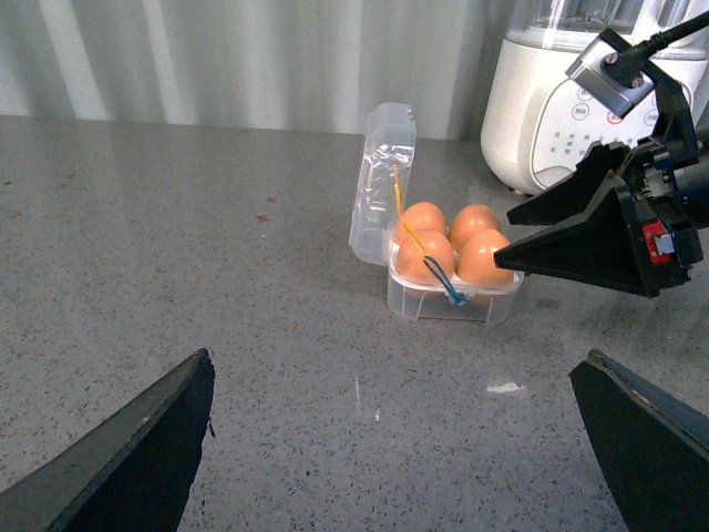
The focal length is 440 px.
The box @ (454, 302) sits thirty-one centimetres from the camera.
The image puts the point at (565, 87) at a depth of forty-five centimetres.
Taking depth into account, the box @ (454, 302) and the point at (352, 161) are thirty-eight centimetres apart.
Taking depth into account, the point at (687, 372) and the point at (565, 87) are thirty centimetres apart.
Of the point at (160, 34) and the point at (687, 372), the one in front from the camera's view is the point at (687, 372).
